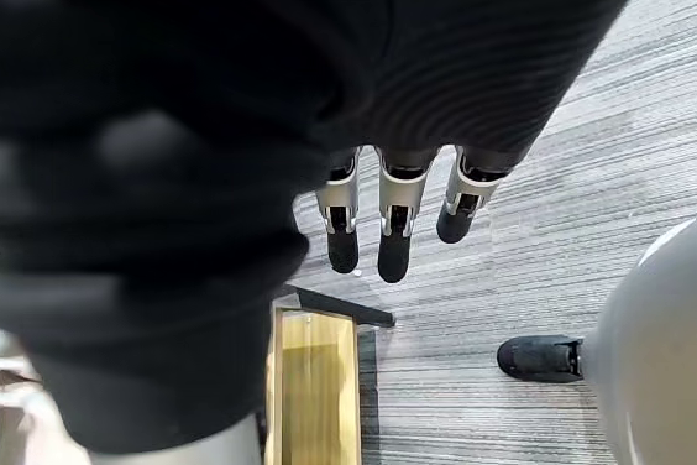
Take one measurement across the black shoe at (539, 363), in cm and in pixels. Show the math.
True size ≈ 6.3 cm
Edges: (539, 335), (539, 381)
Size in the image = 381 − 335 = 46 px
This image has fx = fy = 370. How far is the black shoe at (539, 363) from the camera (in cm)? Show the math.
Depth = focal length × true size / size in the image = 370 × 6.3 / 46 = 50.7 cm
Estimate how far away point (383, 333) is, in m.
0.670
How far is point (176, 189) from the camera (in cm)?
4.1
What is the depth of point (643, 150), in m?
0.511
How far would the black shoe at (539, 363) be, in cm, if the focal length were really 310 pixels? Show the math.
Depth = focal length × true size / size in the image = 310 × 6.3 / 46 = 42.5 cm
